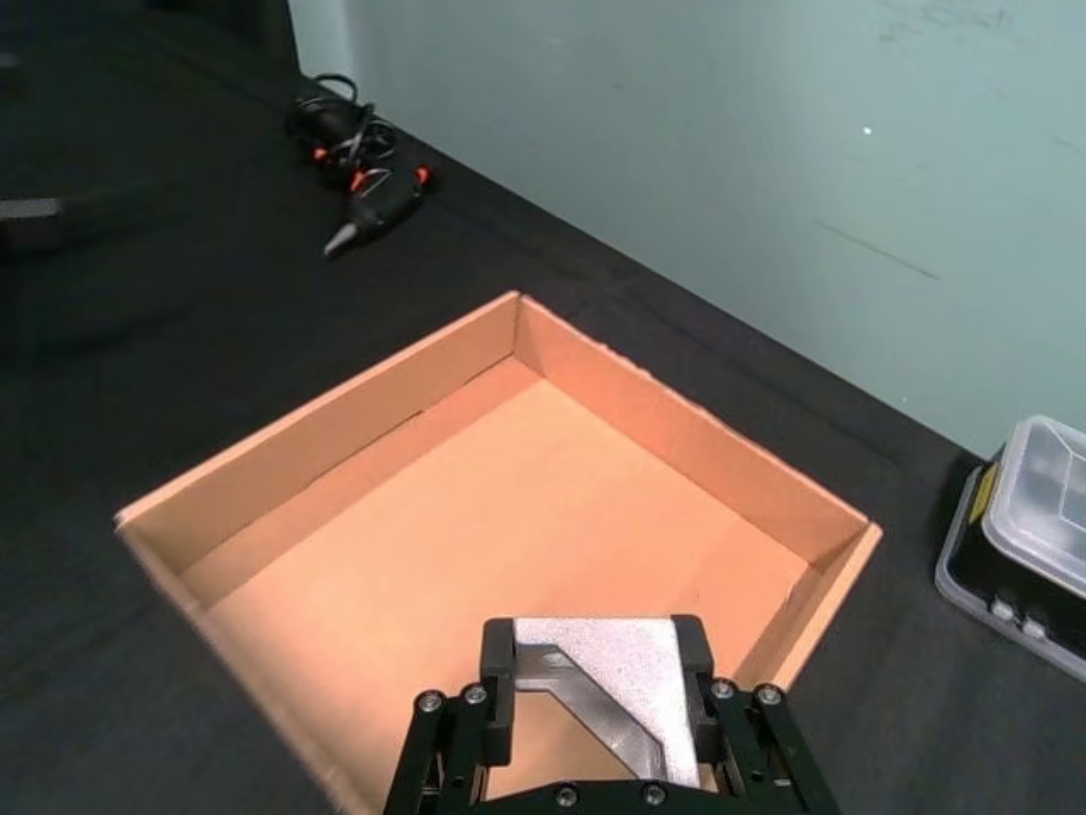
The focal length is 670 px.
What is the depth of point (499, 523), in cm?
28.7
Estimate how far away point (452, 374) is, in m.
0.330
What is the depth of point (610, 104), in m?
0.724
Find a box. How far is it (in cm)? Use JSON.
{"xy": [503, 471], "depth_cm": 30.8}
